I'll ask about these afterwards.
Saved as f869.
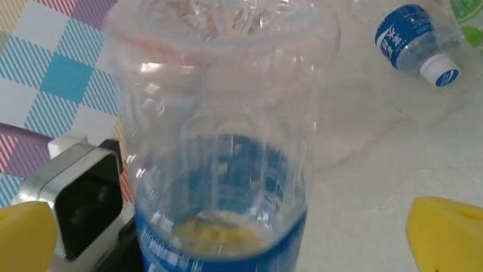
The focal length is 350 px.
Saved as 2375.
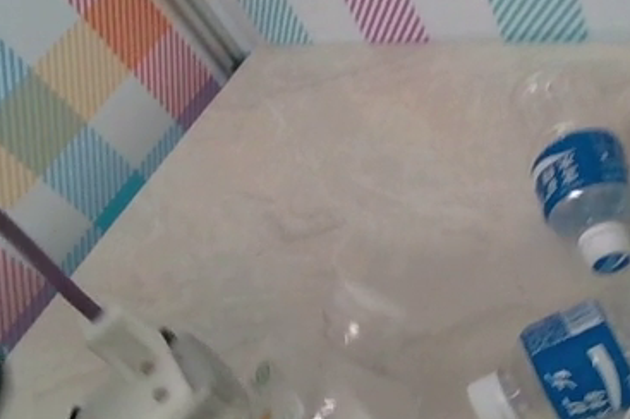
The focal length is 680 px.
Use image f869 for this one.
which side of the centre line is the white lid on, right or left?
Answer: Right.
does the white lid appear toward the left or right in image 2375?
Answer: Right.
